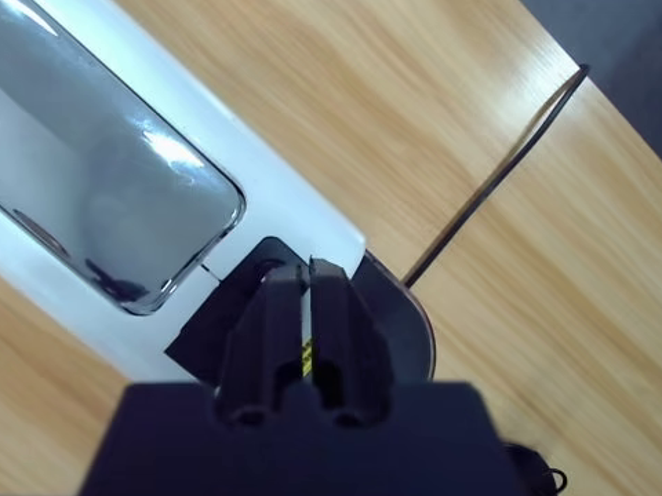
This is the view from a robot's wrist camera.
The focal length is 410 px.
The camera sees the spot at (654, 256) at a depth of 41.9 centimetres.
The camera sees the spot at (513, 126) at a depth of 39.5 centimetres.
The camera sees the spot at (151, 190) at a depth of 11.5 centimetres.
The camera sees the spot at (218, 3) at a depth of 34.6 centimetres.
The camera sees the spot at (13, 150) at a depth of 10.9 centimetres.
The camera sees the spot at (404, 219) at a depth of 36.7 centimetres.
